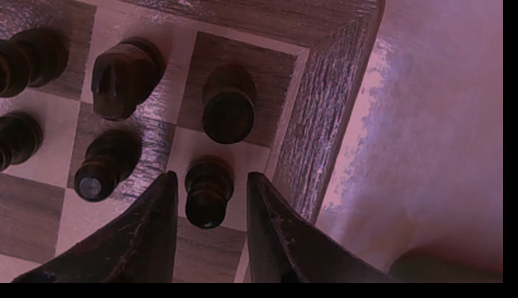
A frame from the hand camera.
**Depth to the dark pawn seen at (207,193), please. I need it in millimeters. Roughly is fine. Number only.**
143

